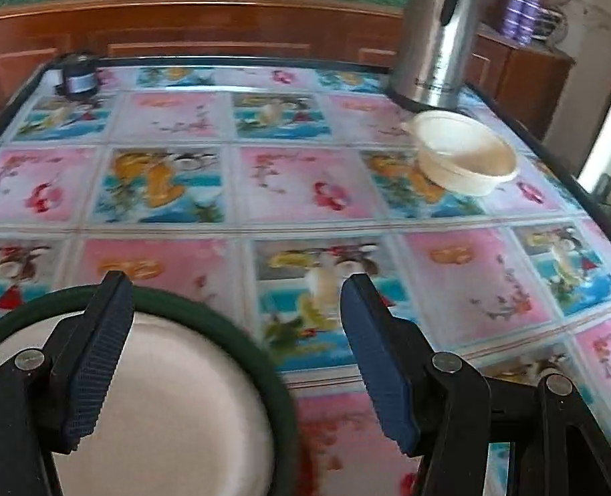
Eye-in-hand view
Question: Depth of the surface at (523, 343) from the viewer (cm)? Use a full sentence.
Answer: Relative to the camera, the surface at (523, 343) sits at a depth of 32.4 cm.

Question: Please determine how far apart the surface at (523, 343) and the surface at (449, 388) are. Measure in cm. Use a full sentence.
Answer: The surface at (449, 388) lies at a distance from the surface at (523, 343) of about 30.3 cm.

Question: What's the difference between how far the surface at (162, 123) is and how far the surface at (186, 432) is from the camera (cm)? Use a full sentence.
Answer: The distance from the camera to the surface at (162, 123) minus the distance to the surface at (186, 432) comes out to 30.8 cm.

